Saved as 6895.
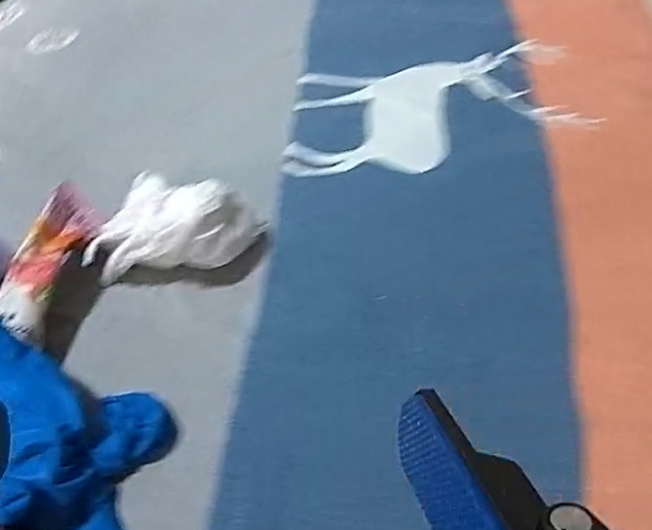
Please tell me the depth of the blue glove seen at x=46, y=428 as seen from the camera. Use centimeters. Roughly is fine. Around 19 centimetres
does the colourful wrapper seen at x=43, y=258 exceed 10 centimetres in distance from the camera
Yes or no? Yes
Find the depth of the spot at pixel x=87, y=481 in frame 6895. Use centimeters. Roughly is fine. Around 19 centimetres
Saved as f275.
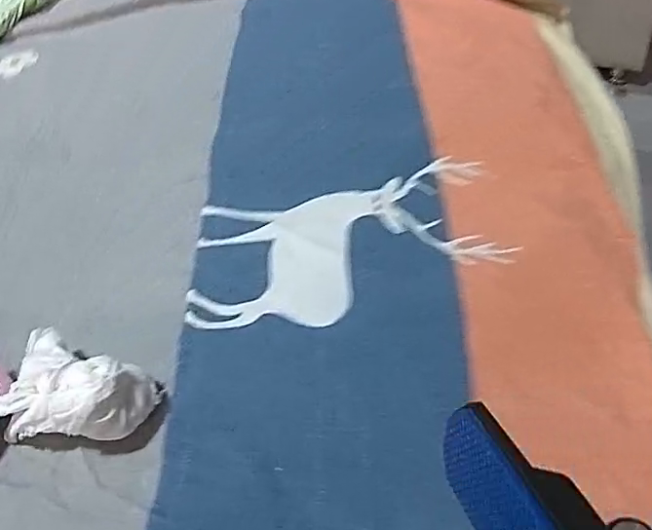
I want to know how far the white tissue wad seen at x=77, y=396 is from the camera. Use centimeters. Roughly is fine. Around 22 centimetres
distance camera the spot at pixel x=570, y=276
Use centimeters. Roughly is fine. Around 28 centimetres
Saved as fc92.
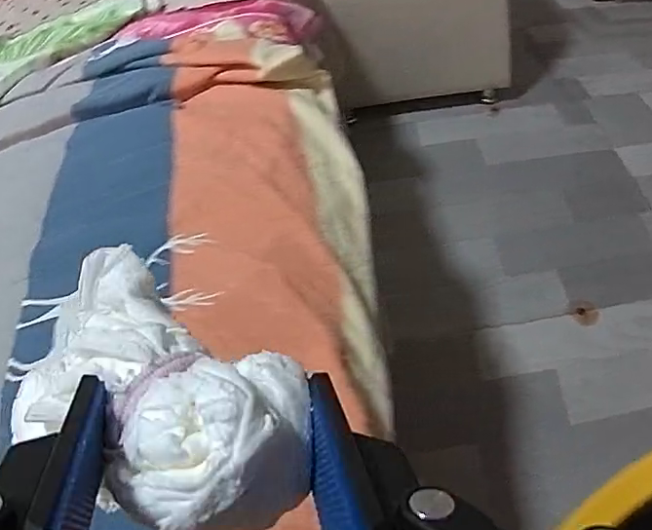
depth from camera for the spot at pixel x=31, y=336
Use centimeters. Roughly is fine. Around 40 centimetres
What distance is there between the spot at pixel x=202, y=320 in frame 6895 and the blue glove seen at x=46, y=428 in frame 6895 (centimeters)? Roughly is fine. Around 8 centimetres
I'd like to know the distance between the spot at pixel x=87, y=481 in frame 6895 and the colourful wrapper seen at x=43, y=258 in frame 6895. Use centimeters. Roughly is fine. Around 11 centimetres
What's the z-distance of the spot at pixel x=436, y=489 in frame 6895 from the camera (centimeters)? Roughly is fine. Around 9 centimetres
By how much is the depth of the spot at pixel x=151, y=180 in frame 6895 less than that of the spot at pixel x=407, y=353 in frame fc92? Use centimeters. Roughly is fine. 67 centimetres
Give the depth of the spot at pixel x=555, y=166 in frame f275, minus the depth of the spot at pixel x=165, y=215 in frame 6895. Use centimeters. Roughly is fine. 7 centimetres
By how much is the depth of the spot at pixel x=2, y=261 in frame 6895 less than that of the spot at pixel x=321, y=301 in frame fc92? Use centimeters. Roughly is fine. 12 centimetres
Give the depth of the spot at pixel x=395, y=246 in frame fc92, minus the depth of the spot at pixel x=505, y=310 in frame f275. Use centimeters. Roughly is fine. 84 centimetres
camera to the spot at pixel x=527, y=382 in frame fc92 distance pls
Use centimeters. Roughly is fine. Around 88 centimetres
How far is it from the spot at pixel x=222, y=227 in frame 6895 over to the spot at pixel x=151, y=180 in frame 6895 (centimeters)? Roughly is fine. Around 6 centimetres
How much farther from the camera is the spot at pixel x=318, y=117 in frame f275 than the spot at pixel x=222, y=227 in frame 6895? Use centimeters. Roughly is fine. 12 centimetres
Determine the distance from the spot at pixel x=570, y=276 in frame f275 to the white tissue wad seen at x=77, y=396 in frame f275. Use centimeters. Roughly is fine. Around 23 centimetres
